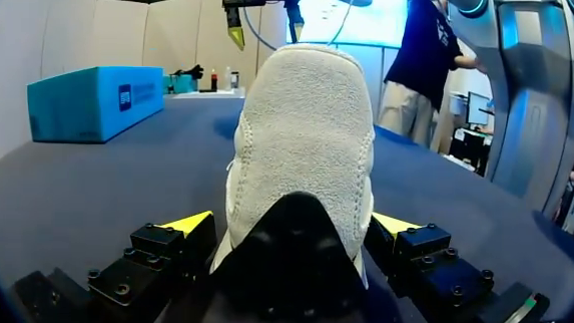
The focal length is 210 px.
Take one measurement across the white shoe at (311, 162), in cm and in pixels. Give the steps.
Actual size ~ 4.4 cm
Opposite edges: (235, 155), (370, 169)
Size in pixels = sqrt((370 - 235)**2 + (169 - 155)**2) = 136 px
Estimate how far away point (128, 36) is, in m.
1.800
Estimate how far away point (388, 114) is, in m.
1.099
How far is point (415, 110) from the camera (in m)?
1.037
